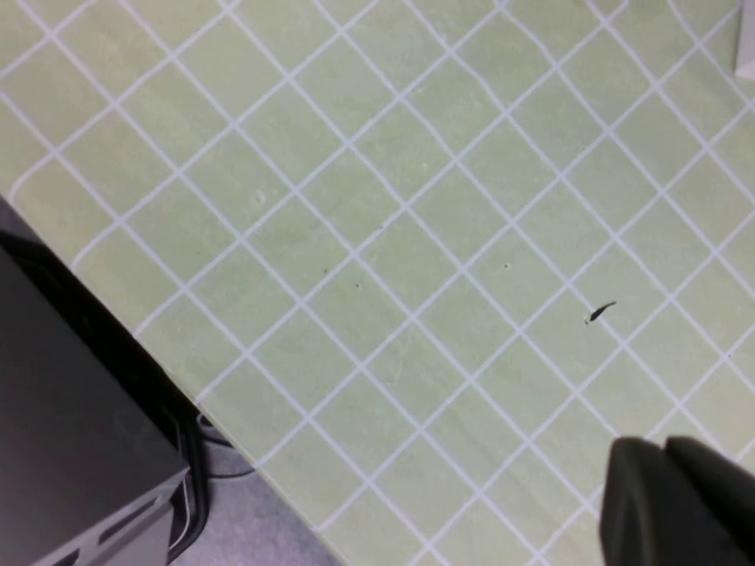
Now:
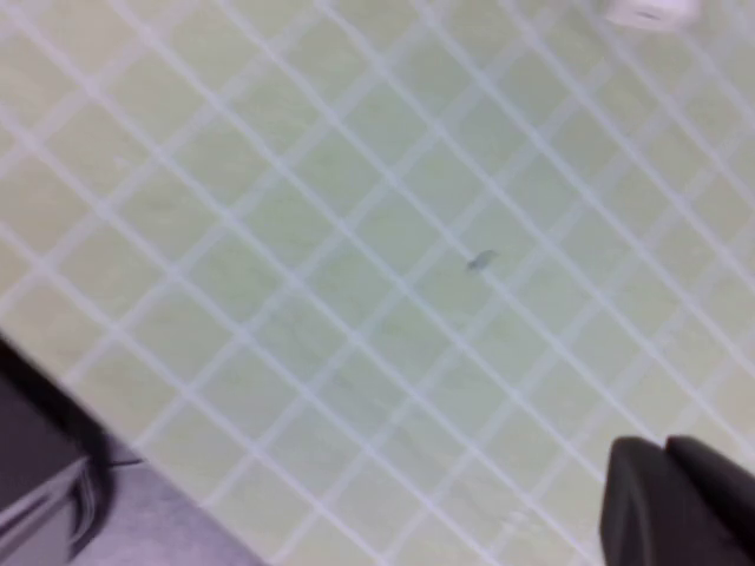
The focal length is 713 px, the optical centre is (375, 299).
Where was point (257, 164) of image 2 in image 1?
[387, 206]
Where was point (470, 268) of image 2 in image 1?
[591, 319]
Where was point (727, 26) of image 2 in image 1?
out of view
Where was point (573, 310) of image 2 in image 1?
[695, 367]
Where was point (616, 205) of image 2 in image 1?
[745, 262]
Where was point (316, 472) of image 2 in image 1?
[424, 508]
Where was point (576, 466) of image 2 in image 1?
hidden
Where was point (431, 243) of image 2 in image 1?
[550, 290]
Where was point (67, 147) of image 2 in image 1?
[217, 184]
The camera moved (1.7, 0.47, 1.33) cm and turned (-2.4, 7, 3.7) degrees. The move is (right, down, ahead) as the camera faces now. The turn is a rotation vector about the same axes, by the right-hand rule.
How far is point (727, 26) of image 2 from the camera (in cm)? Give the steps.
In image 1: out of view, so can't triangulate
Depth ≈ 47.6 cm
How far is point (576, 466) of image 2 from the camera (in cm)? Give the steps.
In image 1: hidden, so can't triangulate
Depth ≈ 43.8 cm
